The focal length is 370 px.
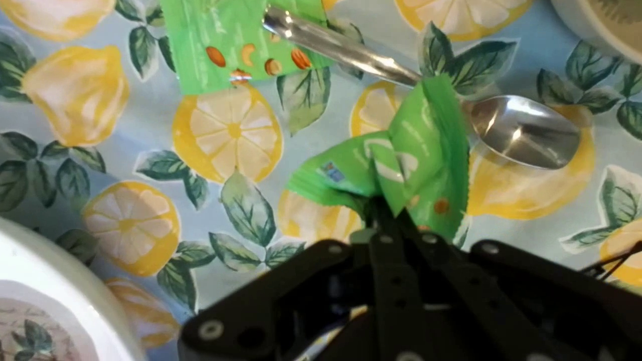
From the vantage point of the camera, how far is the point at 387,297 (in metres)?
0.090

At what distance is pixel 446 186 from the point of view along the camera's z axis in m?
0.155

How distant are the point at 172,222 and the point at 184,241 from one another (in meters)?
0.017

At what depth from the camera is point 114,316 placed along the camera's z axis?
9.25 inches

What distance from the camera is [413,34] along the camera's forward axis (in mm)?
231

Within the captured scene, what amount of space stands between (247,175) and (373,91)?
0.106 m

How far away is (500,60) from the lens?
23.1cm

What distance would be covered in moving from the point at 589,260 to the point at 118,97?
0.344 meters

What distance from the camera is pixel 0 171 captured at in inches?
11.20

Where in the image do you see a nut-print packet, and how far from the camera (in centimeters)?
[210, 35], 22.2 centimeters

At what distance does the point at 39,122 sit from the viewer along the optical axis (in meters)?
0.271

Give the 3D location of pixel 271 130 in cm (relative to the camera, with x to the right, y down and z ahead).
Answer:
(-3.6, -3.5, 25.7)

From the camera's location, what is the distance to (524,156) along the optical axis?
0.746 feet

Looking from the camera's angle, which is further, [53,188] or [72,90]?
[53,188]

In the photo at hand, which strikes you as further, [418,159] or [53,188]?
[53,188]

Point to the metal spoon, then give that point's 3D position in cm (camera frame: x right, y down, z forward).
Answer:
(526, 132), at (12.3, -2.9, 22.2)

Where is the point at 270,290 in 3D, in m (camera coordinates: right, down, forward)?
(-0.014, 0.030, 0.100)

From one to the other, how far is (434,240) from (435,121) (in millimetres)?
51

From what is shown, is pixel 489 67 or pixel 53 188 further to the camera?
pixel 53 188
